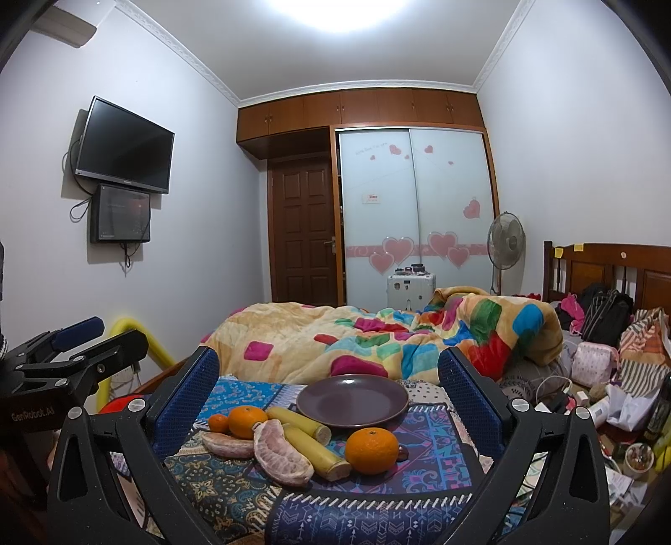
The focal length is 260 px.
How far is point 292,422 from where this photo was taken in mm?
340

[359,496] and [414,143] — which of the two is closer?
[359,496]

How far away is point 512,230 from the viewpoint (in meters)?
1.546

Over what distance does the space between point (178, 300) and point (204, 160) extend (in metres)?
1.185

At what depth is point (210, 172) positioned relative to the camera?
6.458 feet

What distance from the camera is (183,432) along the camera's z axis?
0.241 feet

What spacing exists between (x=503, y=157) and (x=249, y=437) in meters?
2.535

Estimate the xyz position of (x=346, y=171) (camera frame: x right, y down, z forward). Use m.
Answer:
(0.170, -0.989, 2.269)

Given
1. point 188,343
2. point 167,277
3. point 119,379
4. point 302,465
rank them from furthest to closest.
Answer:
1. point 188,343
2. point 167,277
3. point 119,379
4. point 302,465

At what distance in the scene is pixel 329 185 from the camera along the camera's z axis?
9.449 feet

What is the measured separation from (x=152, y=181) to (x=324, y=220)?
1992 mm

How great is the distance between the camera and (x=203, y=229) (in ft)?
6.326

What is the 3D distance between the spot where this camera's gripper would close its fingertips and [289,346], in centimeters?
71.7

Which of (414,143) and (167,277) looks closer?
(167,277)

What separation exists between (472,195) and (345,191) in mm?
1197

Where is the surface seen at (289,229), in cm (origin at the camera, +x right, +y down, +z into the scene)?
(-45.4, -57.7, 302.2)

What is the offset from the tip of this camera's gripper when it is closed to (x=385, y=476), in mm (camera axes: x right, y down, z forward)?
(69, 205, 112)

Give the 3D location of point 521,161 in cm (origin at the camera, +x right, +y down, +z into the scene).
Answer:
(151.3, -91.4, 145.9)

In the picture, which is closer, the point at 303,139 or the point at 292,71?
the point at 292,71

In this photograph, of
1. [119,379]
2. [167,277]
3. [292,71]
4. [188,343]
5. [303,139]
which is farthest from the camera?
[303,139]

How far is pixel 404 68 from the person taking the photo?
5.823 feet

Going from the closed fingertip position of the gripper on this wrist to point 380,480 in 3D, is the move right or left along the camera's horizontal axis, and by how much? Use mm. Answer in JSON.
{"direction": "right", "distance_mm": 61}

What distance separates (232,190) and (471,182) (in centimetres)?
231.6

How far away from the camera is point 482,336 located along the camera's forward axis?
0.723 metres

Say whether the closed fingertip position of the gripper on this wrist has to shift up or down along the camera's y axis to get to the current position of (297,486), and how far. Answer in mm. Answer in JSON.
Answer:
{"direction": "down", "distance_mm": 207}

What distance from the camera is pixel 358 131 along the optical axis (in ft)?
7.232

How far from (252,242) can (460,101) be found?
109.04 inches
